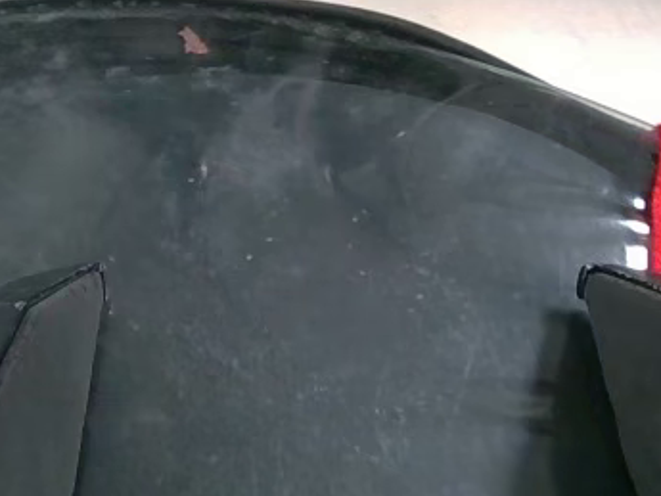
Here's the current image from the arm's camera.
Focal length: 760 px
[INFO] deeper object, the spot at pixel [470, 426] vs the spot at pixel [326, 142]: the spot at pixel [326, 142]
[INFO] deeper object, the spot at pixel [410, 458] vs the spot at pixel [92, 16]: the spot at pixel [92, 16]
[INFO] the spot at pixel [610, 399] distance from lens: 104 millimetres
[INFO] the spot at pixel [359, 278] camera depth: 114 millimetres
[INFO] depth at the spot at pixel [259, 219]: 120 millimetres
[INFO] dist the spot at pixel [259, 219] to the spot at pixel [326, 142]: 20 millimetres
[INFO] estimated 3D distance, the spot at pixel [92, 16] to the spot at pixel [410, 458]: 98 millimetres
